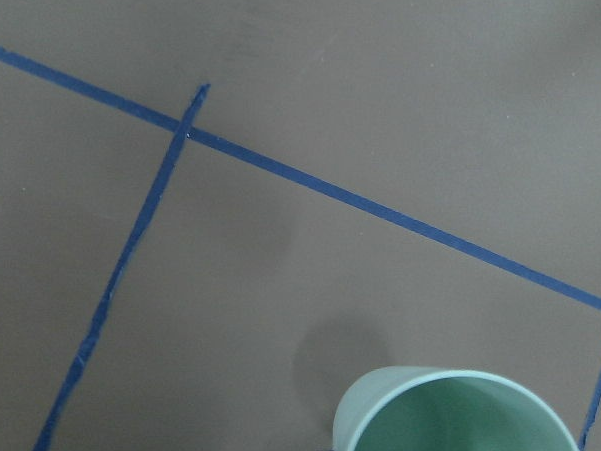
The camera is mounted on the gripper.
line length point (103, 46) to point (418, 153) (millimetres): 252
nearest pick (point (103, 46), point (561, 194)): point (103, 46)
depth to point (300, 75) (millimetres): 364
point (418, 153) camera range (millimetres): 376
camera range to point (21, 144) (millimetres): 328
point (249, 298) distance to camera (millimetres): 345
